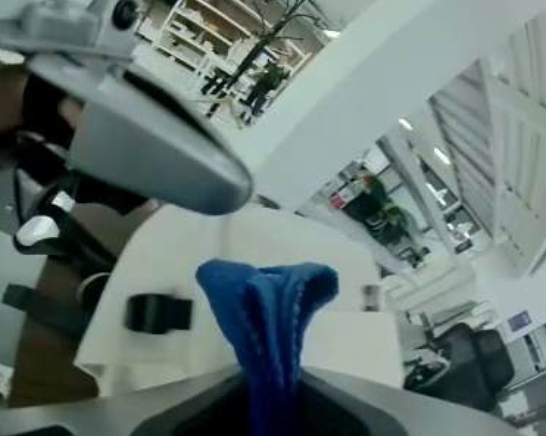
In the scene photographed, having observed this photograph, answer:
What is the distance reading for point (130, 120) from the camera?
6.6 cm

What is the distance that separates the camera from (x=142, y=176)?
73mm

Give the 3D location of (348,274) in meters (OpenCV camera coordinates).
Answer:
(0.088, 0.065, 0.244)

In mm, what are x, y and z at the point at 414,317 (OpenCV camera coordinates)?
(3322, 2213, 4285)

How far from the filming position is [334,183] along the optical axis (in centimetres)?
88.2

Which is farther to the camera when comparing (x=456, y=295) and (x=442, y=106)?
(x=456, y=295)

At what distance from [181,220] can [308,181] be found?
52.0 centimetres

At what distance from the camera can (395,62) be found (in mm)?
440

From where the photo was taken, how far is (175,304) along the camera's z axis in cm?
16.2

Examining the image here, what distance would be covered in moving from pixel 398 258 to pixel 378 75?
1.500 metres

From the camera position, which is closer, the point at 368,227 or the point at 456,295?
the point at 368,227

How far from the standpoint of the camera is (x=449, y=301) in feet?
12.916

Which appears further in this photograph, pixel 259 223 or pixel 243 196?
pixel 259 223

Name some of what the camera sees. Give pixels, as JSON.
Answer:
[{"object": "blue cloth", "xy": [261, 318]}]

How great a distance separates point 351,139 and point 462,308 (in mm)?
5360

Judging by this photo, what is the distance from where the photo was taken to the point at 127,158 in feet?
0.225

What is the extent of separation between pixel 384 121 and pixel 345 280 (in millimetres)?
514

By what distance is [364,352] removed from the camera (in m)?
0.186
